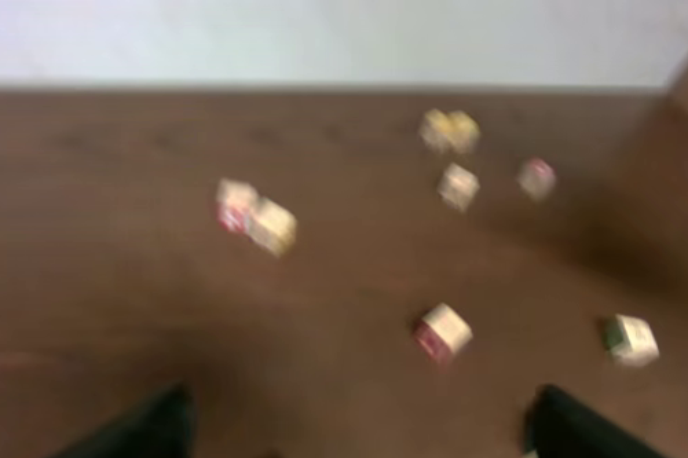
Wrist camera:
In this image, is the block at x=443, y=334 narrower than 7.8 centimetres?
yes
